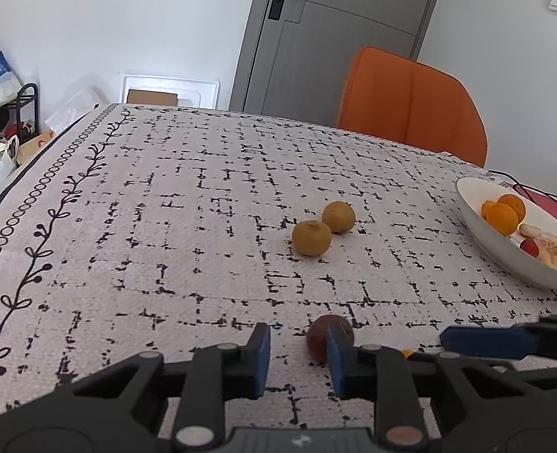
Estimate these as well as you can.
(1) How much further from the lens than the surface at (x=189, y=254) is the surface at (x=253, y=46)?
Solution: About 130.1cm.
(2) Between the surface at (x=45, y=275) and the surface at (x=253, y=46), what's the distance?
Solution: About 160.4cm.
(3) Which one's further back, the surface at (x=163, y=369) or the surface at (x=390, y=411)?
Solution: The surface at (x=163, y=369).
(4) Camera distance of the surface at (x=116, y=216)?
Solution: About 23.8cm.
